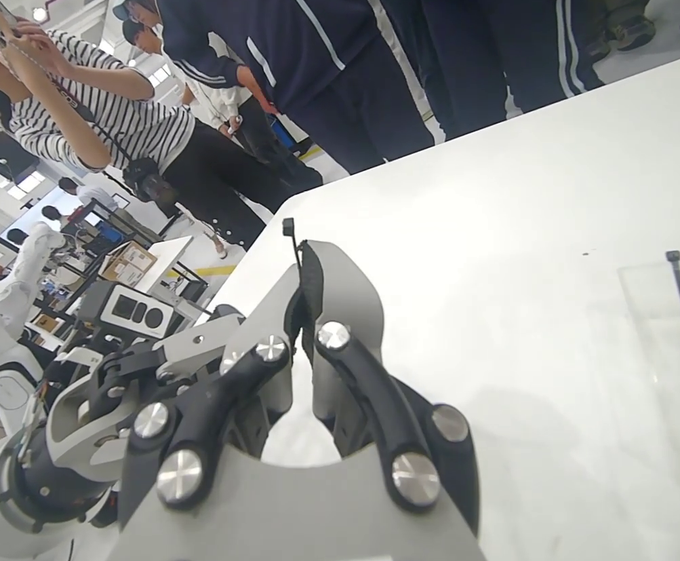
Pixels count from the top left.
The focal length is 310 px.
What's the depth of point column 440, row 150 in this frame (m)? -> Around 0.422 m
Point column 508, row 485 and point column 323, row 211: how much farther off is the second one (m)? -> Around 0.348 m
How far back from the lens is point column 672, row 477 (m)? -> Around 0.149 m
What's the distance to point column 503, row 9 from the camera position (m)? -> Around 0.588 m
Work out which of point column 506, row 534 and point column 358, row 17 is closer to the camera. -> Point column 506, row 534
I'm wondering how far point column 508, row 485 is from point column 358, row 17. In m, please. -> Around 0.870 m
